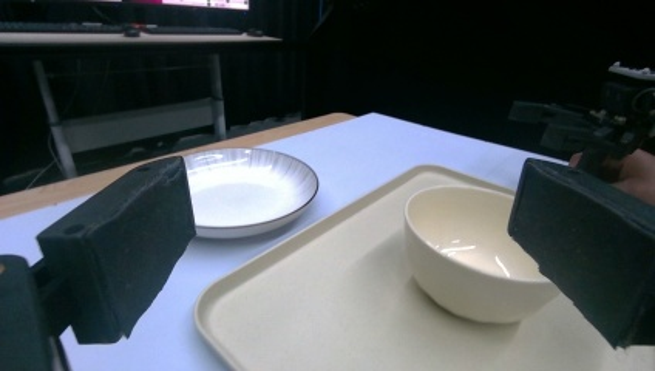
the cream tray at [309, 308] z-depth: 0.25 m
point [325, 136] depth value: 0.60 m
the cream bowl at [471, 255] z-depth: 0.29 m
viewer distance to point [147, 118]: 1.67 m
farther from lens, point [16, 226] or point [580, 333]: Point [16, 226]
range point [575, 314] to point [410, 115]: 0.96 m
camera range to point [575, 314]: 0.26 m
